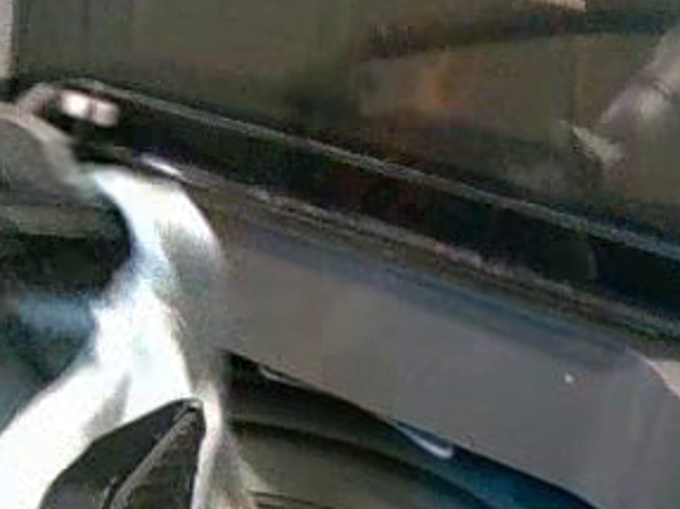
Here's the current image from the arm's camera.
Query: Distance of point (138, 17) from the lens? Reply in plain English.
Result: The distance from the camera to point (138, 17) comes out to 45.5 cm.
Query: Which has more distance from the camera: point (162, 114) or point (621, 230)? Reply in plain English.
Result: Of point (621, 230) and point (162, 114), the one with the larger depth is point (162, 114).
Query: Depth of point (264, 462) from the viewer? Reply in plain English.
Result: The depth at point (264, 462) is 47.4 cm.
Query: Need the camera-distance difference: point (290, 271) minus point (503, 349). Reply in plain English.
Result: Point (290, 271) is more remote from the camera than point (503, 349) by 5.4 cm.
